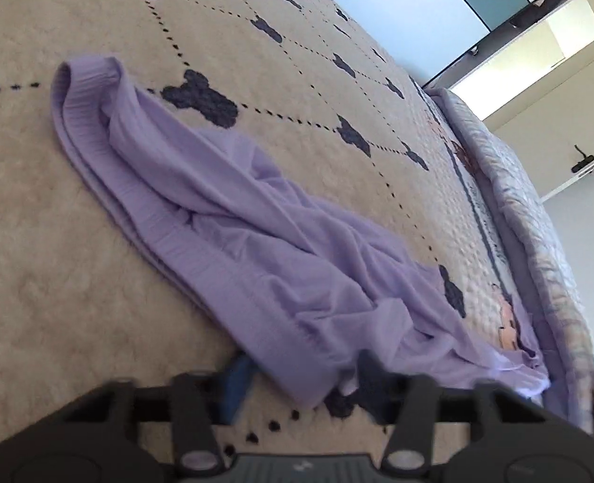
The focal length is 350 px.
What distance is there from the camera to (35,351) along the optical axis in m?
0.095

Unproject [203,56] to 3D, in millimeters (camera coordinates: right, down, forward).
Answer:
(-84, -168, 280)

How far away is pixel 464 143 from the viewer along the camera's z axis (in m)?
0.950

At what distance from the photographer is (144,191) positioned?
15.3 cm

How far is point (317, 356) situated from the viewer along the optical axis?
0.148 m

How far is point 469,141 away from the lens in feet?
2.981

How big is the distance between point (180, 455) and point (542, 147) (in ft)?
8.074

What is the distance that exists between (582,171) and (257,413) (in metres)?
2.240

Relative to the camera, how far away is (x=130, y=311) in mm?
128

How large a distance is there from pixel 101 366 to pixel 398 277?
0.557 feet

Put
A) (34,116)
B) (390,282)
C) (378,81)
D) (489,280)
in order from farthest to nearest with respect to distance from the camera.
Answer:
(378,81) → (489,280) → (390,282) → (34,116)

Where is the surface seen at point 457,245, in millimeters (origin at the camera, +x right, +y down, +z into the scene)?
(220, 2, 450)

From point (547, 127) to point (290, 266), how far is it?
2.469 metres

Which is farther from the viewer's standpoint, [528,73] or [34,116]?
[528,73]

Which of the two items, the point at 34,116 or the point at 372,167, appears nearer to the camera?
the point at 34,116

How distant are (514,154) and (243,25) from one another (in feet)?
4.388

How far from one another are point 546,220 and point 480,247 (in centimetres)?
72.3

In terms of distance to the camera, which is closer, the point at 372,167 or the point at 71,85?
the point at 71,85

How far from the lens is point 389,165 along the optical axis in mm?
431

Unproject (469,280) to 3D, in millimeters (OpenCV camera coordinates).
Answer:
(218, 46, 407)

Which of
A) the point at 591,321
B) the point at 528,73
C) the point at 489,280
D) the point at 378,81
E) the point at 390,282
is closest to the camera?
the point at 390,282

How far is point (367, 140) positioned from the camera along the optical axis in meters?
0.436

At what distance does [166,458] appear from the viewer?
101 mm
